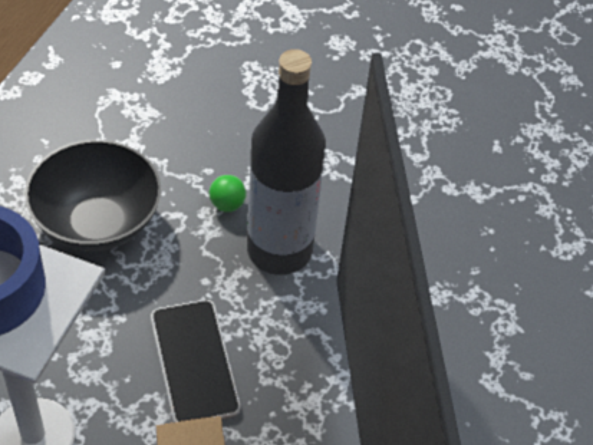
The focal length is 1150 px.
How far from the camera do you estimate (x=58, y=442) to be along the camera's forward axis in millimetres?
1148

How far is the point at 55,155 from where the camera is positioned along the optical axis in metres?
1.310

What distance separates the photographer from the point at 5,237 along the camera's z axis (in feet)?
3.146

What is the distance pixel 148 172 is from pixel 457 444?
2.216 ft

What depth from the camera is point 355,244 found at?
1064mm

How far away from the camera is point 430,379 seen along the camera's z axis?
772 mm

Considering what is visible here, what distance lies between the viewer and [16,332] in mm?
932

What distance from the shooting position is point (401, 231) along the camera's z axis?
84.6 centimetres

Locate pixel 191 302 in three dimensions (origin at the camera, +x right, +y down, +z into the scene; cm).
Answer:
(-11.4, 8.7, 125.7)

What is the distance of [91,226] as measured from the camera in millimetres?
1314

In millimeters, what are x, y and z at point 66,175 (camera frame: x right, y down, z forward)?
(-262, -53, 1329)

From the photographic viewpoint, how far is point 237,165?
1385 mm

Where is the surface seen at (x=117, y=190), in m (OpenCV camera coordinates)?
(-0.207, -0.037, 1.341)
